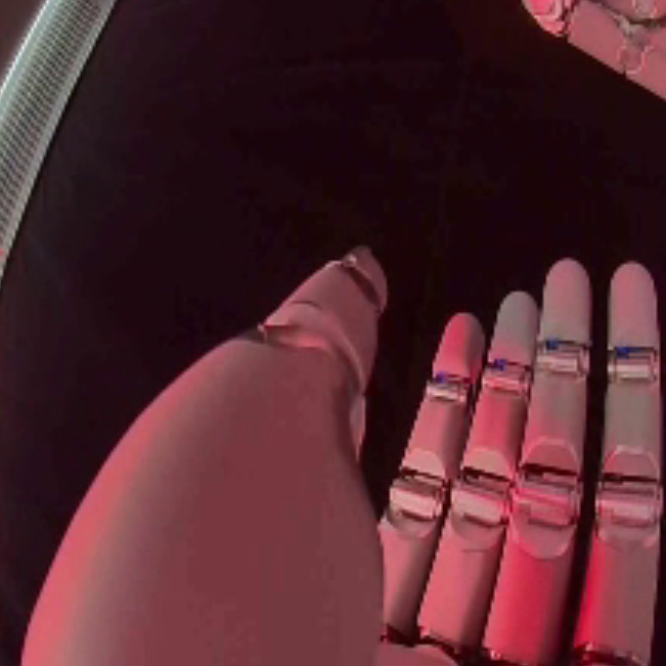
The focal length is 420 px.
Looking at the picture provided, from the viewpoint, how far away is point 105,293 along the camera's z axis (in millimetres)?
892

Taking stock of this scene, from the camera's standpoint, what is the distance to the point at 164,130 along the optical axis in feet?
3.199

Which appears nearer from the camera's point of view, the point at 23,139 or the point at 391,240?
the point at 391,240

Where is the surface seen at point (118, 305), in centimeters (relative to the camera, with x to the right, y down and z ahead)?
(-48.6, -6.0, 87.1)

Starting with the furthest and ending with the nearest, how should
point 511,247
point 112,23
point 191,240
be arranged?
1. point 112,23
2. point 191,240
3. point 511,247

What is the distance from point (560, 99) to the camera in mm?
719

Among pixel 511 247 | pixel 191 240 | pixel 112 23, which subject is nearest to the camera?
pixel 511 247

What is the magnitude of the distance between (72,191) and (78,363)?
17.25 inches

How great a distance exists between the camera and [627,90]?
26.90 inches

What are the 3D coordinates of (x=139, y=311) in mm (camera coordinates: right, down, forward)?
(-418, -45, 846)

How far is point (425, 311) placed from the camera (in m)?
0.677

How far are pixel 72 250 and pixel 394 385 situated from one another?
88.1 centimetres

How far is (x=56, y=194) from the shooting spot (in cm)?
105.0

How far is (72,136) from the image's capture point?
43.46 inches

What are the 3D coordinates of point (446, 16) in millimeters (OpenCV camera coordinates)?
(259, -591, 851)

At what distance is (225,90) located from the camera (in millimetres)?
952

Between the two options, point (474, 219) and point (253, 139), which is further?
point (253, 139)

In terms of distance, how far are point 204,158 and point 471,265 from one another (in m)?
0.618

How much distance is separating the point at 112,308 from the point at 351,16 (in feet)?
2.591

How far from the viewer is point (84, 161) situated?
1048 mm

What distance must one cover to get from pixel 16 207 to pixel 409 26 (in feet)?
3.926

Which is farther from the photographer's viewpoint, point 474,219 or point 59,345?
point 59,345

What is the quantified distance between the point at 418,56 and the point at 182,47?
67.1cm
